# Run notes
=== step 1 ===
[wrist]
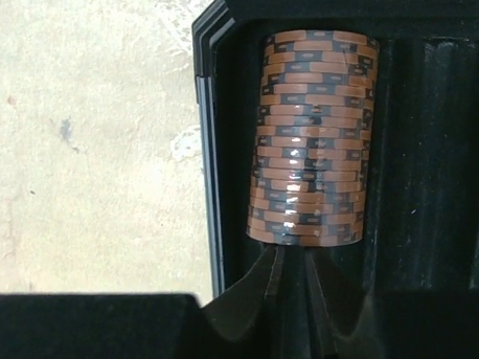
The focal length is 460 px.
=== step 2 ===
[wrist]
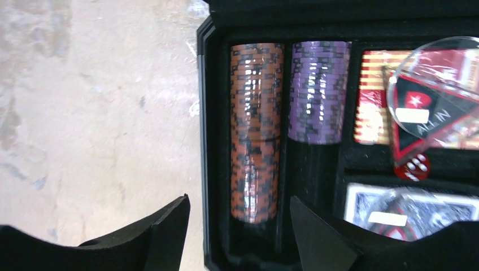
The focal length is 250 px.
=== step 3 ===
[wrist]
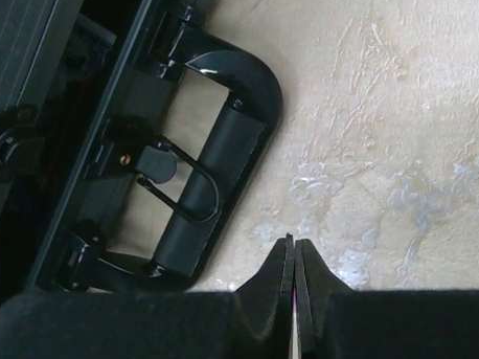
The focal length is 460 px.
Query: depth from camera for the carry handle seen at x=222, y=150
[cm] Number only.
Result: 21.4
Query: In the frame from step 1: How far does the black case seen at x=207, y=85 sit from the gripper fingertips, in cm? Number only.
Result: 5.9
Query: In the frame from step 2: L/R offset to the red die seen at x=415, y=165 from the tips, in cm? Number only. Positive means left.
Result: -12.8
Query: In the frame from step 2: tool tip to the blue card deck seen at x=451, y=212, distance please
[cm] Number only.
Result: 15.9
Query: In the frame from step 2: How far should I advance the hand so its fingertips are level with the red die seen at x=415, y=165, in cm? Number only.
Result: 3.2
